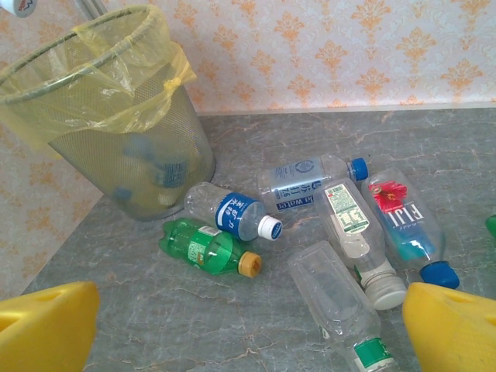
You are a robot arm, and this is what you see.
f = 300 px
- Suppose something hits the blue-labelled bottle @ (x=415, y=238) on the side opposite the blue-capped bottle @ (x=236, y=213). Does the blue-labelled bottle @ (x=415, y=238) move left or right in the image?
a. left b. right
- a.
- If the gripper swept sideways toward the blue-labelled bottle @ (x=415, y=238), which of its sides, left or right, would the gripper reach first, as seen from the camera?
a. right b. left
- b.
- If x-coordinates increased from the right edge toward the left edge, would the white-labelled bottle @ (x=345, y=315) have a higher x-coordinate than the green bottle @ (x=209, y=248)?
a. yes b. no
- b.
